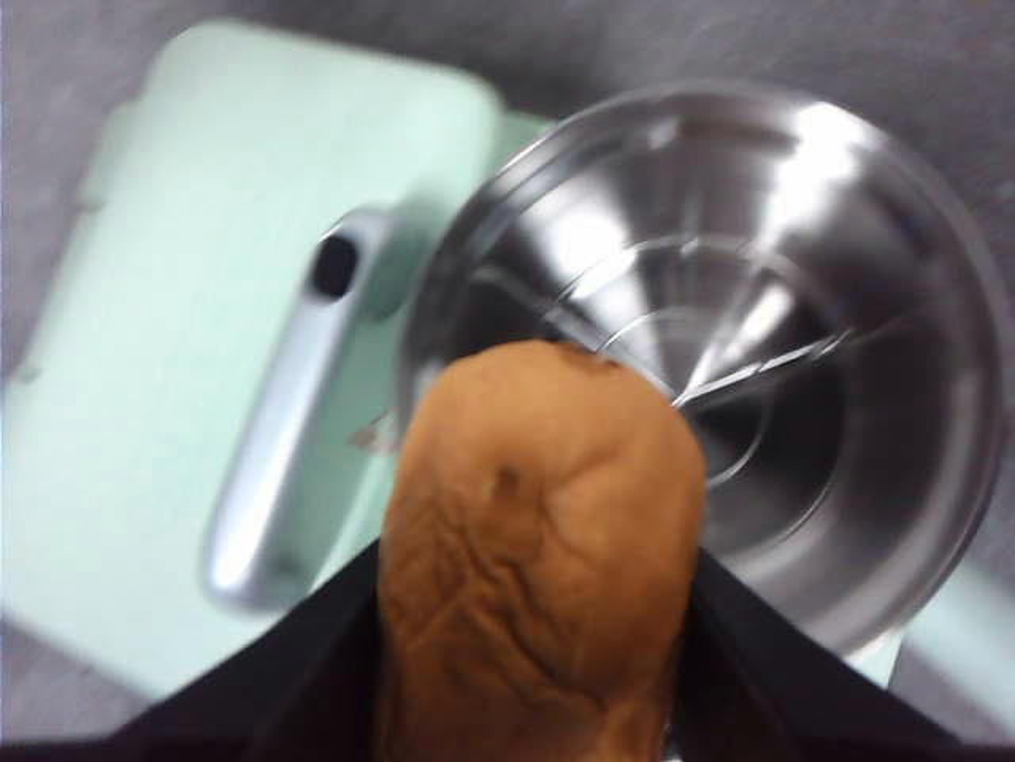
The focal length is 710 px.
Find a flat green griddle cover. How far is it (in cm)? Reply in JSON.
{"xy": [191, 286], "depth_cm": 27.7}
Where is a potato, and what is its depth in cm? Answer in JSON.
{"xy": [540, 556], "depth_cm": 8.7}
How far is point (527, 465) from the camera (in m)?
0.091
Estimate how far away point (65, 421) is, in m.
0.284
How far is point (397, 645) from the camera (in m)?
0.089
